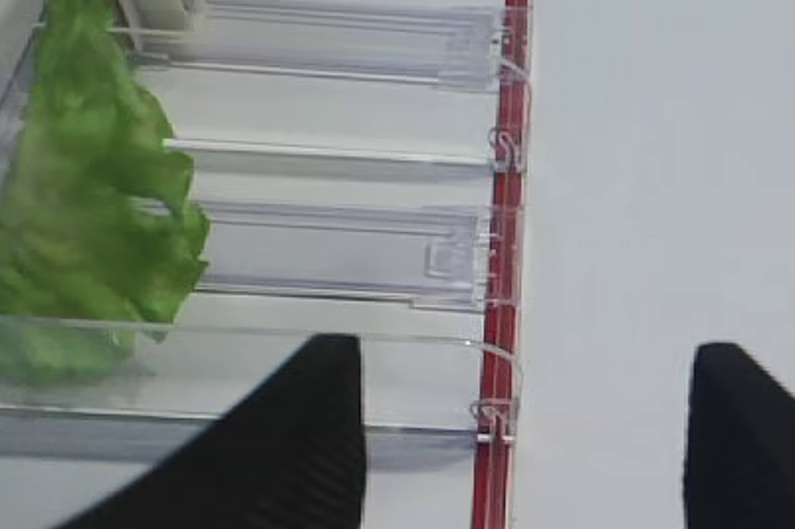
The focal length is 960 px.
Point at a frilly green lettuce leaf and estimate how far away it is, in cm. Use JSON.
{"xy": [88, 209], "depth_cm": 26.6}
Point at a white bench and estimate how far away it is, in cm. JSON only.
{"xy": [770, 38], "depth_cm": 41.4}
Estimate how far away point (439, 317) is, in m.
0.321
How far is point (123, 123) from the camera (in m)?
0.252
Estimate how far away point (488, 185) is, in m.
0.356
